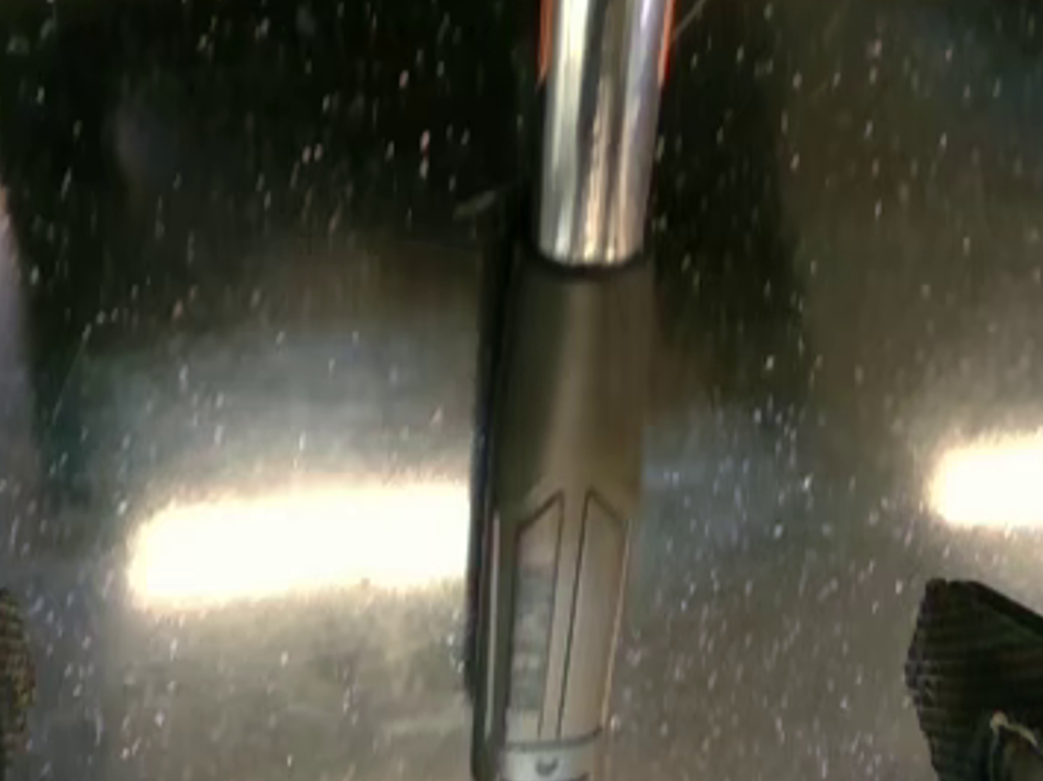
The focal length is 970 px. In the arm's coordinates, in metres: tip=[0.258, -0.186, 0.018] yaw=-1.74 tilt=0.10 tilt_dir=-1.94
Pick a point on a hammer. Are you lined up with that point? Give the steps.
Hammer: pixel (559, 500)
Spot straight below the gripper: (459, 463)
Error right in the image ≈ 0.011 m
Error up in the image ≈ 0.000 m
Image right, in the arm's axes = (cos(yaw), sin(yaw)) = (cos(-1.74), sin(-1.74)) = (-0.168, -0.986)
Image up, in the arm's axes = (-sin(yaw), cos(yaw)) = (0.986, -0.168)
Move = error right × image right + error up × image up = 0.011 × (-0.168, -0.986) + 0.000 × (0.986, -0.168) = (-0.002, -0.011) m
New position = tip + move = (0.258, -0.186) + (-0.002, -0.011) = (0.256, -0.197) m
Length of the move = √((-0.002)² + (-0.011)²) = 0.011 m
Lined up (within 0.02 m)? 0.011 < 0.02, so yes
